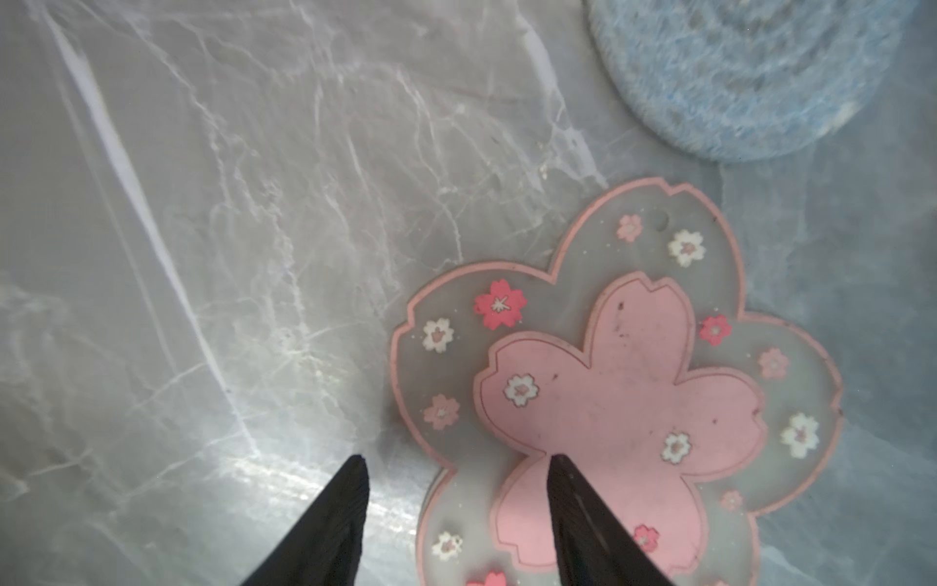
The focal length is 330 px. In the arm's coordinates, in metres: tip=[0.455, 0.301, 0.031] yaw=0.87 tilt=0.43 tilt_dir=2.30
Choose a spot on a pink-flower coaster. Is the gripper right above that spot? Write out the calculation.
Pink-flower coaster: at (684, 393)
Spot straight below the gripper: (458, 448)
Gap right in the image ≈ 0.079 m
Gap up in the image ≈ 0.016 m
Image right, in the arm's axes = (cos(yaw), sin(yaw)) = (cos(0.87), sin(0.87)) = (0.645, 0.764)
Image up, in the arm's axes = (-sin(yaw), cos(yaw)) = (-0.764, 0.645)
Move = gap right × image right + gap up × image up = 0.079 × (0.645, 0.764) + 0.016 × (-0.764, 0.645) = (0.039, 0.071) m
New position = tip + move = (0.455, 0.301) + (0.039, 0.071) = (0.494, 0.372) m
Length of the move = √(0.039² + 0.071²) = 0.081 m
Lined up (within 0.02 m)? 0.081 ≥ 0.02, so no
